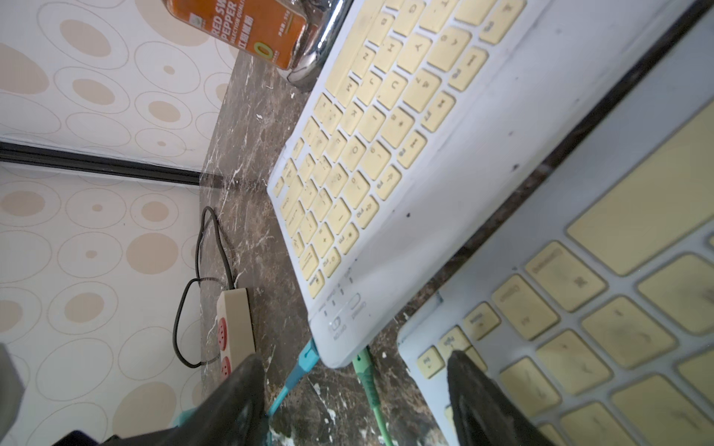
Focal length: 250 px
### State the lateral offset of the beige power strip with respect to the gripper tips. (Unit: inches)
5.7 left

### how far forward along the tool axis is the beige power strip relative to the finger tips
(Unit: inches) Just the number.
5.6

